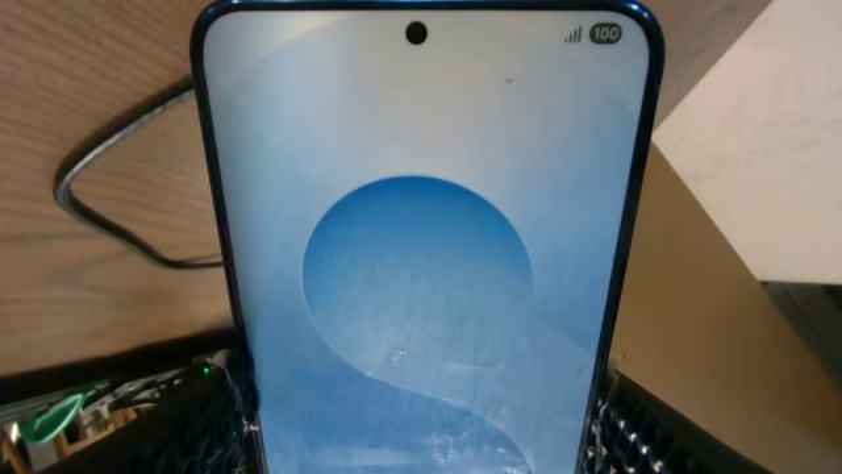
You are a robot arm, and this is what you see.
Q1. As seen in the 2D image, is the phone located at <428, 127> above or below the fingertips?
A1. The phone located at <428, 127> appears above the fingertips in the 2D image.

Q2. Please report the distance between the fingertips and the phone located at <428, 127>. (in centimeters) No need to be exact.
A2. 6 centimeters from the fingertips.

